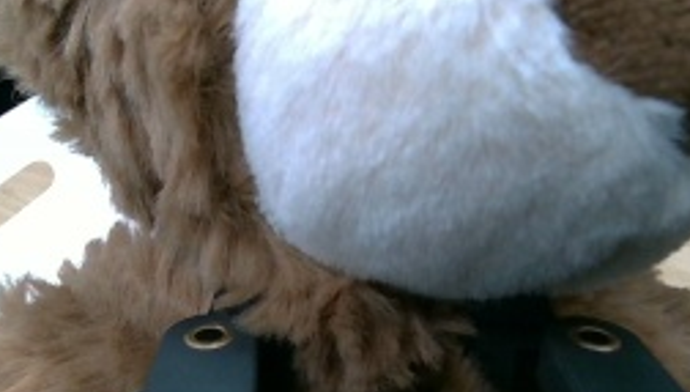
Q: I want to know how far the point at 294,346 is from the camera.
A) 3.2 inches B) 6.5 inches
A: A
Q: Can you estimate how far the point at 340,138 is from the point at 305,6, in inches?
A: 0.6 inches
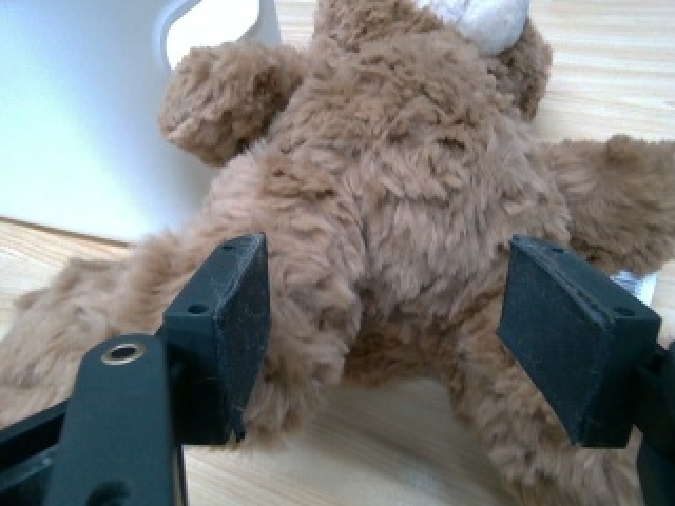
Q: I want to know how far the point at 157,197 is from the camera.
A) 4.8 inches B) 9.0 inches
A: B
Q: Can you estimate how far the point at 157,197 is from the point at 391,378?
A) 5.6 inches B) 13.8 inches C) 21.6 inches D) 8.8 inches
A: A
